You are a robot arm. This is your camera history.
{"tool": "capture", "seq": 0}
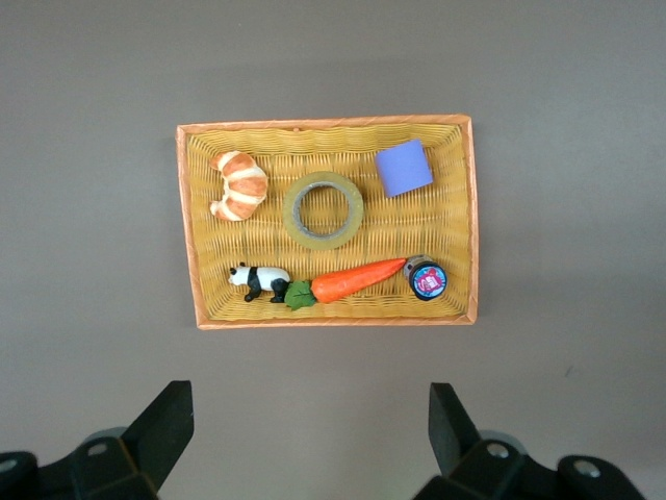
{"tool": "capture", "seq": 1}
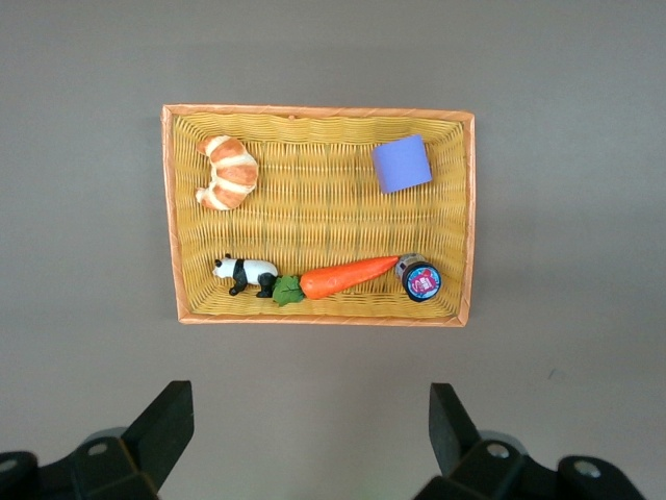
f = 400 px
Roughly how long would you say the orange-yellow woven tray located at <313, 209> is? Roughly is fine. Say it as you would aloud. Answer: forty centimetres
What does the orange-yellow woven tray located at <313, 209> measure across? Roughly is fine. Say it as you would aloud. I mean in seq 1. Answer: twenty-eight centimetres
